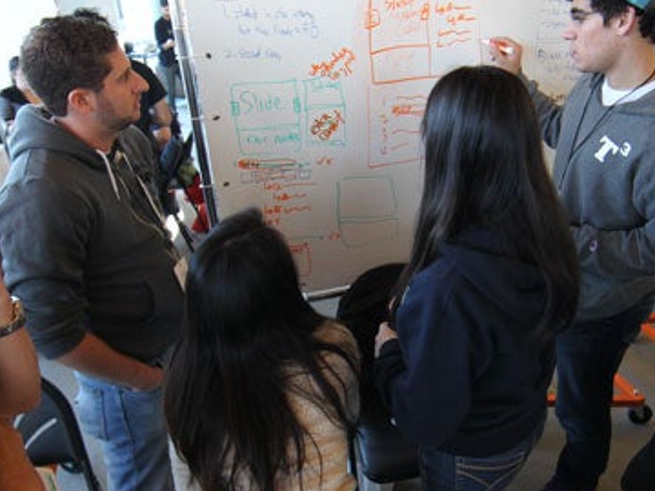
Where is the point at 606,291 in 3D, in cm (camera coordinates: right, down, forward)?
(86, 14, 157)

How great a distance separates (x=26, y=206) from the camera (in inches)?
52.6

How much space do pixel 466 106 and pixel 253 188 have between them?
969mm

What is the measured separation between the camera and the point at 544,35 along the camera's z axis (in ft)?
6.30

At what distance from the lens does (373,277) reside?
6.40 ft

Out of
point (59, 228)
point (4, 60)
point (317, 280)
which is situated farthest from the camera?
point (4, 60)

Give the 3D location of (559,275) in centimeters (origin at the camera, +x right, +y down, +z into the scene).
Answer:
(49, 6, 108)

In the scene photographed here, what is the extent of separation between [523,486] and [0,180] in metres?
3.22

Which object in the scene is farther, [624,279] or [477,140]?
[624,279]

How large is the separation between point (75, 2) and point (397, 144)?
634 centimetres

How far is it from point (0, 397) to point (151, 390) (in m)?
0.46

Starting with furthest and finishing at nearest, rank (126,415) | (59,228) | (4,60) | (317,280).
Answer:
1. (4,60)
2. (317,280)
3. (126,415)
4. (59,228)

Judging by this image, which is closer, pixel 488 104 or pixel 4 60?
pixel 488 104

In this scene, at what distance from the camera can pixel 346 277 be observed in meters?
2.15

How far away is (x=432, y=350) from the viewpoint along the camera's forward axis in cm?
110

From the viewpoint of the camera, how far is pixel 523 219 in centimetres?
107

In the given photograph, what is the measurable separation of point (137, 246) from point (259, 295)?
58cm

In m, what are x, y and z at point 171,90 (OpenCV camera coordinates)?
(-2.29, -2.35, 8.33)

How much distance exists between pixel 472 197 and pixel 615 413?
191cm

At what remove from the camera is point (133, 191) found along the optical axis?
5.31 feet

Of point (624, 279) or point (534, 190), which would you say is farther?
point (624, 279)

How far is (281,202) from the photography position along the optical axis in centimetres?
193

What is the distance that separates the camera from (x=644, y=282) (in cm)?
164
